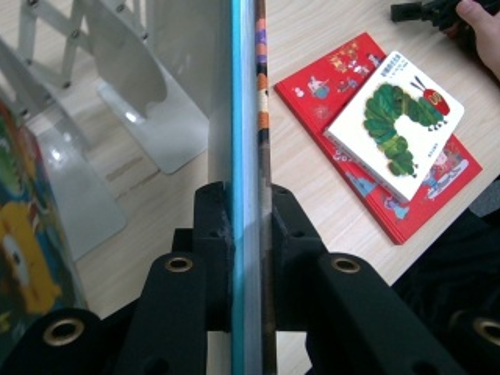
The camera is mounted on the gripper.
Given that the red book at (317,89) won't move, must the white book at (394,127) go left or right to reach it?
left

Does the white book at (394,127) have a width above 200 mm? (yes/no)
No.

